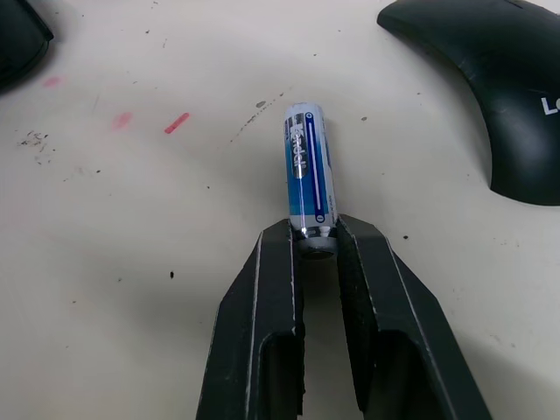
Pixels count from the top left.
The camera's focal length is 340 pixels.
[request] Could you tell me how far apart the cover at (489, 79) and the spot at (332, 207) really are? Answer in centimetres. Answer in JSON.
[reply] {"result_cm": 6.6}
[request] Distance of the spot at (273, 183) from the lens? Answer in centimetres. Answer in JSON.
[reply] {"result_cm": 11.1}
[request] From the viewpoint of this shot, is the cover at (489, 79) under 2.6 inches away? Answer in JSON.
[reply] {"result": false}
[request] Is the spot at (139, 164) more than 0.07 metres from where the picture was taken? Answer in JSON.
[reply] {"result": true}
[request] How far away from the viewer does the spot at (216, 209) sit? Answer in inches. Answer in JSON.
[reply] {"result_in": 4.3}
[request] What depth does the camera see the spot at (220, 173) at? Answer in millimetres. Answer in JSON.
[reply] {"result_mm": 115}
